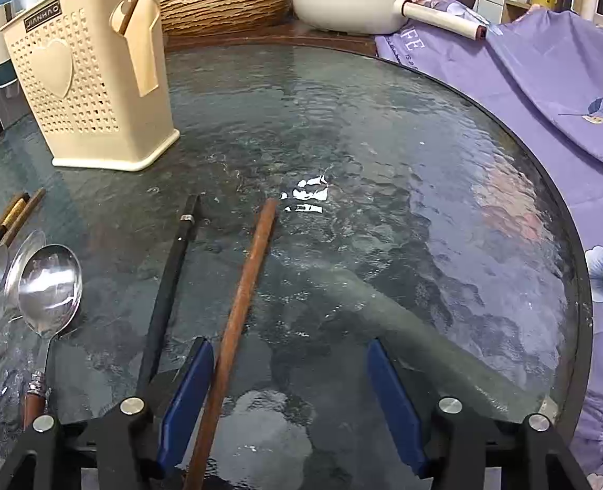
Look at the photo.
the brown chopstick at (236,308) depth estimate (millimetres) ... 140
the spot at pixel (553,279) depth (millimetres) ... 158
real distance the brown chopstick at (236,308) to the black chopstick at (168,287) (millimetres) ... 38
distance between the spot at pixel (133,398) and the woven basket at (221,4) (millimetres) ... 780
farther target (the woven basket at (221,4), the black chopstick at (168,287)) ... woven basket
deeper of the spot at pixel (341,42) and the spot at pixel (324,56) ... spot at pixel (341,42)
measured depth of the spot at pixel (258,117) (millimetres) ... 286
